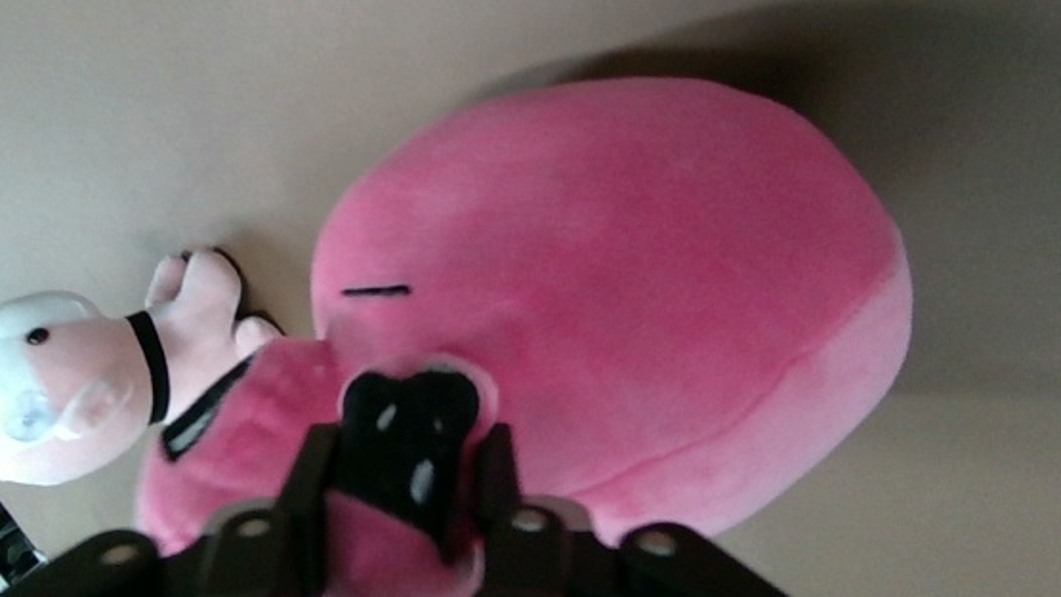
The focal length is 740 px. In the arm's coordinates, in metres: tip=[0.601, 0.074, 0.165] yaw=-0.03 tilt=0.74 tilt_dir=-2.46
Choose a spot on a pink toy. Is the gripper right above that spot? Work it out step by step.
Pink toy: at (661, 277)
Going straight down, the gripper lands at: (668, 156)
Error right in the image ≈ 0.032 m
Error up in the image ≈ 0.028 m (measured in the arm's xy plane; from this camera angle, the point appears below the landing spot)
Image right, in the arm's axes = (cos(yaw), sin(yaw)) = (cos(-0.03), sin(-0.03)) = (1.000, -0.030)
Image up, in the arm's axes = (-sin(yaw), cos(yaw)) = (0.030, 1.000)
Move = error right × image right + error up × image up = 0.032 × (1.000, -0.030) + 0.028 × (0.030, 1.000) = (0.033, 0.027) m
Target = tip + move = (0.601, 0.074) + (0.033, 0.027) = (0.634, 0.101) m
Distance to move = √(0.033² + 0.027²) = 0.043 m
Lined up (within 0.02 m)? 0.043 ≥ 0.02, so no
